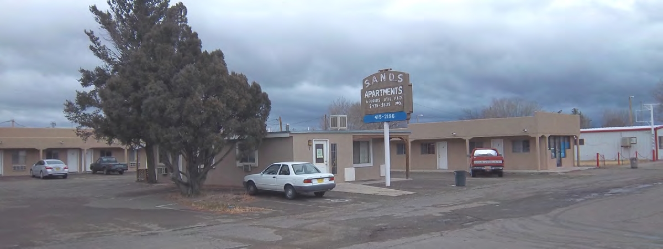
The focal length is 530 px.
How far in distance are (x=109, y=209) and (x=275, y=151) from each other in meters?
8.66

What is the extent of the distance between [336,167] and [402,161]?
18.2m

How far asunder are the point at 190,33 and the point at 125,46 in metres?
7.38

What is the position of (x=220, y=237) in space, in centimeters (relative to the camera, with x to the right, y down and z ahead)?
(-244, 248, 1170)

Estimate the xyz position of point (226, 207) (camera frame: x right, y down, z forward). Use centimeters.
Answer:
(-345, 271, 1748)

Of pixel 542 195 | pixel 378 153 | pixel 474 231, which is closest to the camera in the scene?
pixel 474 231

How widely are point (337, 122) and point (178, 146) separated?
10357 mm

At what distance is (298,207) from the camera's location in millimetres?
17609

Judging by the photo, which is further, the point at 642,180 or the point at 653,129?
the point at 653,129

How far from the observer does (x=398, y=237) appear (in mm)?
11102

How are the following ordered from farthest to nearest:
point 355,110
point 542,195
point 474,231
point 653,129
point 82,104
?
point 355,110, point 653,129, point 82,104, point 542,195, point 474,231

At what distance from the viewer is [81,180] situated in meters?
36.1

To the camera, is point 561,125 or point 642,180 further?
point 561,125

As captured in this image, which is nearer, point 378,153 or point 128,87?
point 128,87

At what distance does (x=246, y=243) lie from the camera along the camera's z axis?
35.6 ft

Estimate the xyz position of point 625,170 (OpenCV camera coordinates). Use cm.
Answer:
(1899, 295, 3450)

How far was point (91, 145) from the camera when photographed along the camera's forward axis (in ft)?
159

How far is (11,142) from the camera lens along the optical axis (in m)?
44.1

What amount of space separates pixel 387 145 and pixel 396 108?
68.0 inches

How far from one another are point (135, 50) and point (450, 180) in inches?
670

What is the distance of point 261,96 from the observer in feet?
71.4

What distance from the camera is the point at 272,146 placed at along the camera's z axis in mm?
25141

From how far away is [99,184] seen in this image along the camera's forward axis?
1212 inches
